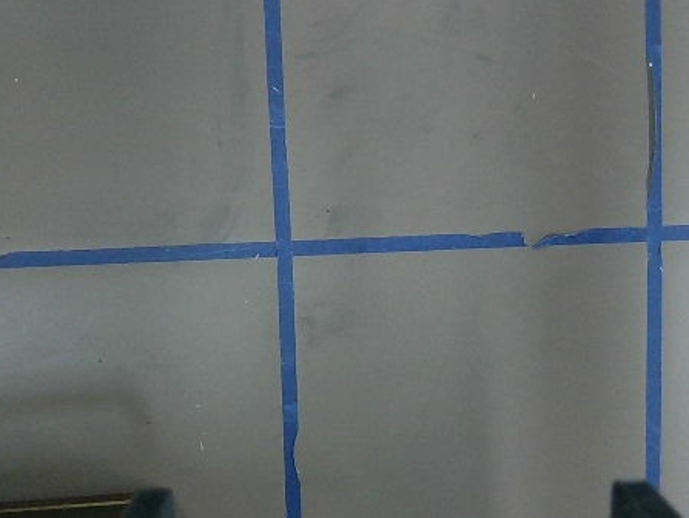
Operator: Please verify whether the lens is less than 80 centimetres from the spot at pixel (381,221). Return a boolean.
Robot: True
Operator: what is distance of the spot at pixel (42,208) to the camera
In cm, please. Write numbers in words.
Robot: Forty-five centimetres
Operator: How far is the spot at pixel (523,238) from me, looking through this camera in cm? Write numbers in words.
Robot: Forty-six centimetres
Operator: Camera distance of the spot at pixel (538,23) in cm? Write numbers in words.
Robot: Forty-five centimetres
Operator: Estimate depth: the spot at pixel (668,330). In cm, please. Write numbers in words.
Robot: Forty-seven centimetres
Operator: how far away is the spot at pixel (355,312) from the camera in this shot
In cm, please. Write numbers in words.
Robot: Forty-six centimetres
